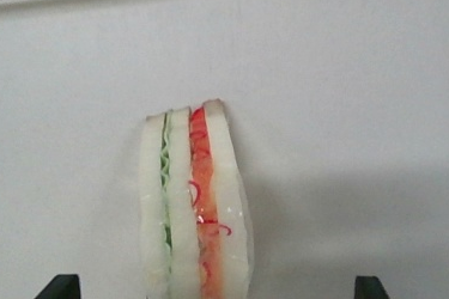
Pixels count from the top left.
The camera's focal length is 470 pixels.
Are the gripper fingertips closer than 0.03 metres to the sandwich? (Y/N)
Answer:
N.
